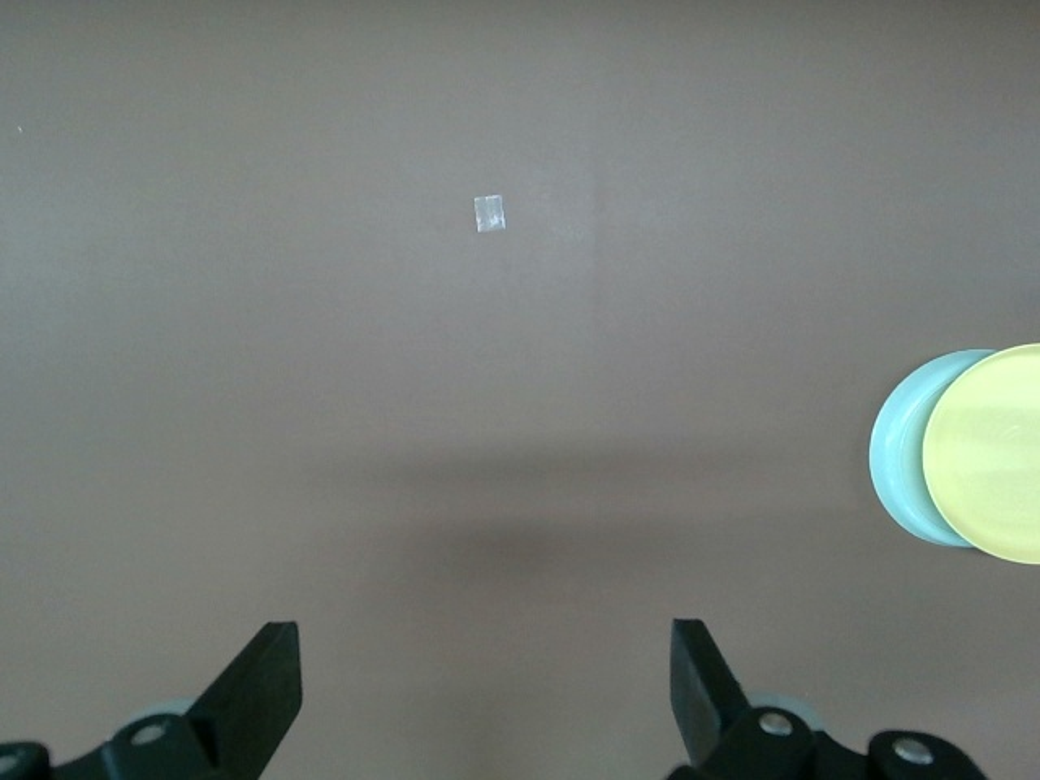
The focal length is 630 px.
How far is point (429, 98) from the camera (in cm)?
53.8
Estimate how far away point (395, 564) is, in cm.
59.4
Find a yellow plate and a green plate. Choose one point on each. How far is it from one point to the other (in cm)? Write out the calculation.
Yellow plate: at (992, 455), depth: about 53.9 cm
Green plate: at (899, 447), depth: about 54.6 cm
Offset in the image plane: about 7.7 cm
Depth offset = 54.6 - 53.9 = 0.7 cm
Distance = sqrt(offset in the image plane^2 + depth offset^2) = sqrt(7.7^2 + 0.7^2) = 7.7 cm
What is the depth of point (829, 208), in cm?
53.8
